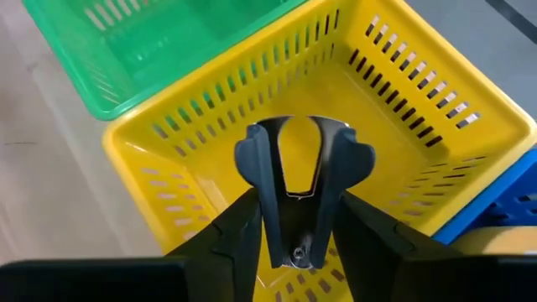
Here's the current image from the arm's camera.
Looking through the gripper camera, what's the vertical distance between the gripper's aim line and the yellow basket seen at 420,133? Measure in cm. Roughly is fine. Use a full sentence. Viewed through the wrist-mounted camera, the yellow basket seen at 420,133 is displaced vertically from the gripper's boresight by 1 cm up.
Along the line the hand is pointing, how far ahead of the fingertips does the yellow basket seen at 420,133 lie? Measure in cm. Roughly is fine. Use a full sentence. For the fingertips to be even with the yellow basket seen at 420,133, the arm must advance 6 cm.
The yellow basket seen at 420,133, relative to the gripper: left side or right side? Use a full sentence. Relative to the gripper, the yellow basket seen at 420,133 is on the right.
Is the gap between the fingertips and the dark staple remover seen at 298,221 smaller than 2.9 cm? Yes.
